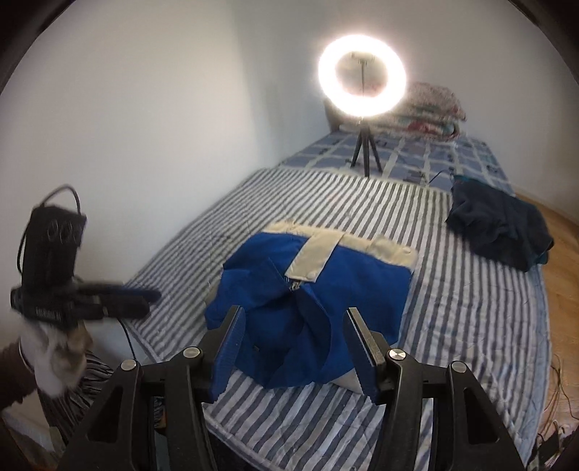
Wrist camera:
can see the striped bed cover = Yes.
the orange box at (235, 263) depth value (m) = No orange box in this image.
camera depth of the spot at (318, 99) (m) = 1.038
